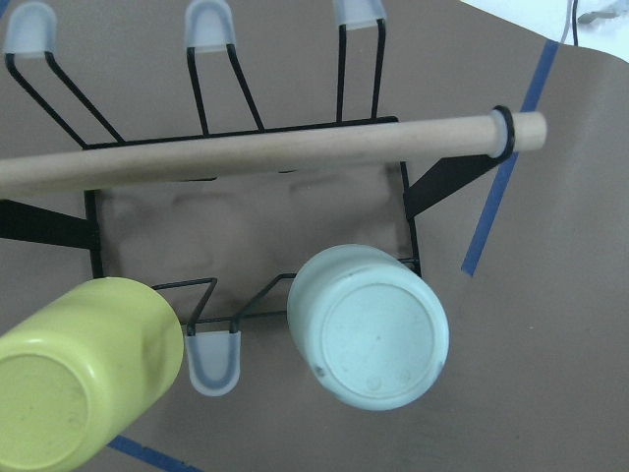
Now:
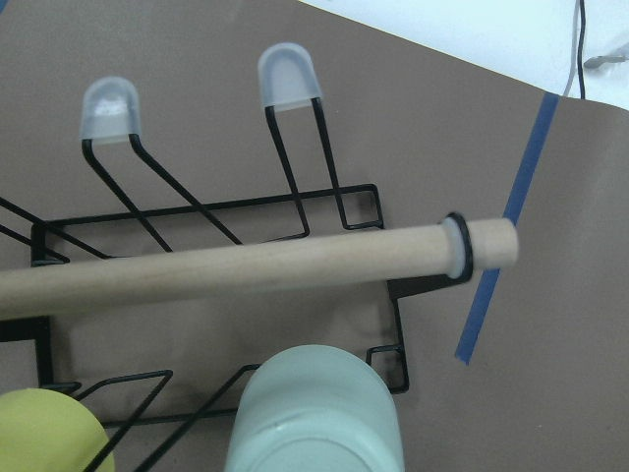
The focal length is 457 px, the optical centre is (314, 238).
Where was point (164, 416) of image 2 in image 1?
[210, 318]
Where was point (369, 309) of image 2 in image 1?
[387, 229]
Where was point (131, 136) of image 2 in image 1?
[228, 46]
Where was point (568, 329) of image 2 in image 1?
[558, 247]
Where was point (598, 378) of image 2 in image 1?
[581, 288]
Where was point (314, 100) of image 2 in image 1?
[379, 21]
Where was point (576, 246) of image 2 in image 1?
[567, 176]
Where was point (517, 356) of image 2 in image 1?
[514, 269]
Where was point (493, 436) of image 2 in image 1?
[492, 336]
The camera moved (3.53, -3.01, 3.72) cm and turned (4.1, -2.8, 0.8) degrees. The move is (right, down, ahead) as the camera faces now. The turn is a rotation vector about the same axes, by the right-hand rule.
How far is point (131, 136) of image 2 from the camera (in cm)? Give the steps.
Same point in image 1: (228, 46)
Lens distortion: small
With the camera's turn undone = (228, 46) rotated by (-4.1, 2.8, -0.8) degrees = (251, 86)
Disparity in x = 251 - 131 = 120 px
Pixels from centre = 251 - 314 = -63 px
Depth = (focal length * move right - pixels from centre * move ahead) / disparity = (457 * 3.53 - (-63) * 3.72) / 120 = (1613.21 - (-234.36)) / 120 = 1847.57 / 120 = 15.4 cm
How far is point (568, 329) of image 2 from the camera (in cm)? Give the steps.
Same point in image 1: (558, 247)
Lens distortion: small
With the camera's turn undone = (558, 247) rotated by (-4.1, 2.8, -0.8) degrees = (589, 277)
Disparity in y = 277 - 329 = -52 px
Pixels from centre = 277 - 238 = 39 px
Depth = (focal length * move down - pixels from centre * move ahead) / disparity = (457 * (-3.01) - 39 * 3.72) / (-52) = (-1375.57 - 145.08) / (-52) = -1520.65 / (-52) = 29.2 cm
